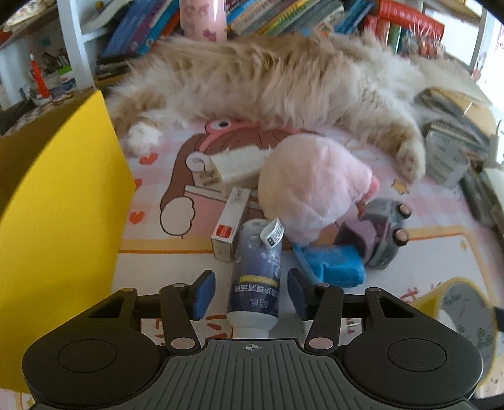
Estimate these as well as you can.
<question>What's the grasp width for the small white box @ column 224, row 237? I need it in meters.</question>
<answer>About 0.016 meters across.</answer>
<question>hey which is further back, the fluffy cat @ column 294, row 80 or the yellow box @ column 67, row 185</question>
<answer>The fluffy cat, it's more distant.</answer>
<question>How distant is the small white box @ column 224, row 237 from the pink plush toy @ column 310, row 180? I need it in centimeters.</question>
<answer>That's roughly 7.1 centimeters.</answer>
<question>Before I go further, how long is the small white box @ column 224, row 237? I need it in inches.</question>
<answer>I make the small white box @ column 224, row 237 about 2.4 inches.</answer>
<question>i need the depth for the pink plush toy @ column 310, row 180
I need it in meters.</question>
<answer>Approximately 0.142 meters.</answer>
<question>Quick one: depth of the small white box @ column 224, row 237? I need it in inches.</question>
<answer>Close to 6.5 inches.</answer>
